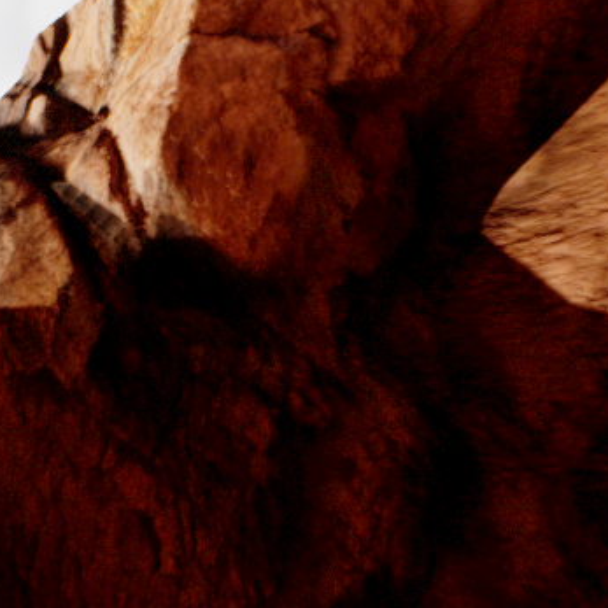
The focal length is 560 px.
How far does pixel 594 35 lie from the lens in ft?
12.0

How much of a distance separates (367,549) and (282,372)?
1.14 metres

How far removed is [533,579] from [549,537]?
0.23 meters

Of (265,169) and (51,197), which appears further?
(51,197)

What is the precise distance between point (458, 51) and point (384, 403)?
99.8 inches

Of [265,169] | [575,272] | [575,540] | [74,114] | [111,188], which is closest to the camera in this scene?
[575,540]

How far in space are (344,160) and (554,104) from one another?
1.26m

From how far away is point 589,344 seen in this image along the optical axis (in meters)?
2.97

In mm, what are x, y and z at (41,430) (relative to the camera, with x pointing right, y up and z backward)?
(-1737, -832, -3450)

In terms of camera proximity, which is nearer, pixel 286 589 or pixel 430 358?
pixel 286 589

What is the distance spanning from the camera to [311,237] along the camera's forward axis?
3.72m

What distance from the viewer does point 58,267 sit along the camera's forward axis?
3.79 meters

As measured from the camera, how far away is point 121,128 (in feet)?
13.5

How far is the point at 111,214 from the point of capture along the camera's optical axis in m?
3.91

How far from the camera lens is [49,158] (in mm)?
4797

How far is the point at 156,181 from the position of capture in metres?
3.74

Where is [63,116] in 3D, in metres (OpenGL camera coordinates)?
(-2.49, 1.91, -5.63)

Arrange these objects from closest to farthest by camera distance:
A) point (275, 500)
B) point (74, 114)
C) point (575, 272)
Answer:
point (575, 272) → point (275, 500) → point (74, 114)

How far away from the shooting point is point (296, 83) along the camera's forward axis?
153 inches

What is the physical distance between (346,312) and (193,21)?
7.92ft

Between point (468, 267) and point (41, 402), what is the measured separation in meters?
2.85

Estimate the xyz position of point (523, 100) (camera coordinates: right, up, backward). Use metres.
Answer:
(1.32, 1.24, -3.77)

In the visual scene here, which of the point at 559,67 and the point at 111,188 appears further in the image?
the point at 111,188
